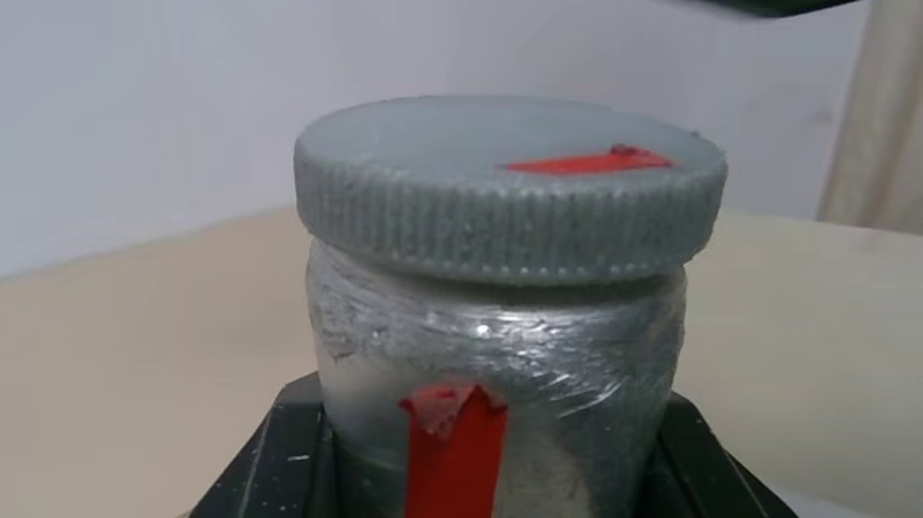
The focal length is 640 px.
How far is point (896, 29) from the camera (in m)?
0.769
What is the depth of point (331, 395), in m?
0.071
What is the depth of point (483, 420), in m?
0.061
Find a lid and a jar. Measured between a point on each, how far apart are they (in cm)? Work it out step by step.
Lid: at (510, 183), depth ≈ 5.4 cm
Jar: at (486, 444), depth ≈ 6.2 cm
Difference in the image plane ≈ 2.3 cm
Depth difference = 6.2 - 5.4 = 0.8 cm
Total distance = √(difference in the image plane² + depth difference²) = √(2.3² + 0.8²) = 2.4 cm
